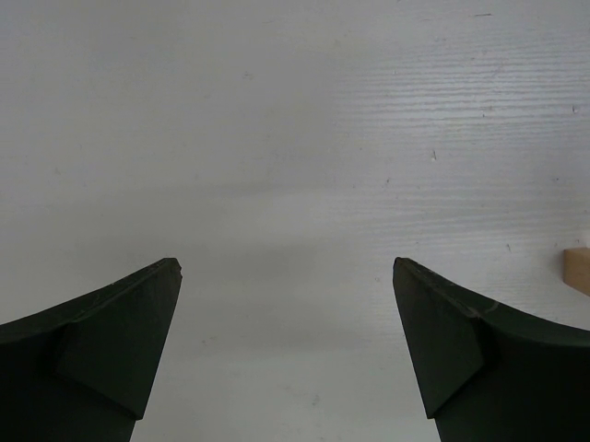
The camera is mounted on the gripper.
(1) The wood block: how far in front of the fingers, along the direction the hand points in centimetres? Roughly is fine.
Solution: 5 cm
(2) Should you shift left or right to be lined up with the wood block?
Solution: Right
